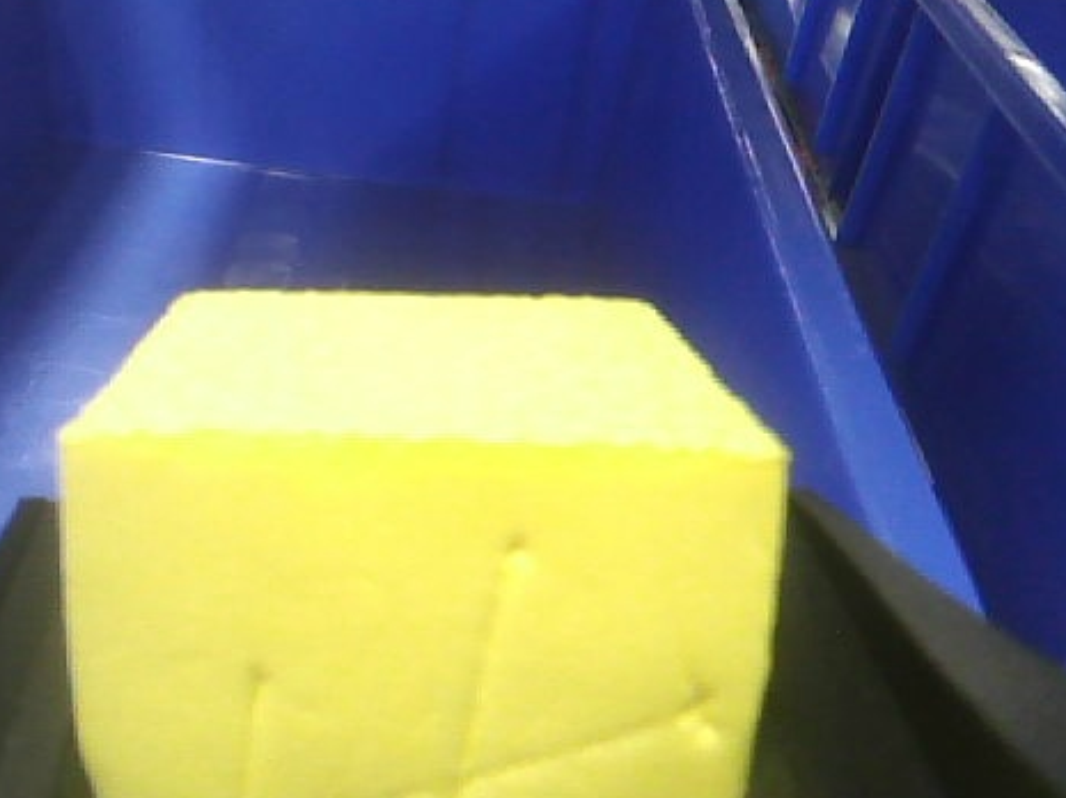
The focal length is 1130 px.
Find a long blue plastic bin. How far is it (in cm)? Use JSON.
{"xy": [372, 209], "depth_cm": 62.9}
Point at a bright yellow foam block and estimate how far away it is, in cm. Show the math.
Location: (416, 553)
Endpoints: (63, 569), (780, 569)
Size in pixels = 780 − 63 = 717 px
Real size ≈ 5.0 cm
Depth = focal length × real size / size in pixels = 1130 × 5.0 / 717 = 7.9 cm
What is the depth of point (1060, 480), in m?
0.394
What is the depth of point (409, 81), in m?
0.625
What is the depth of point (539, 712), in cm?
8.0
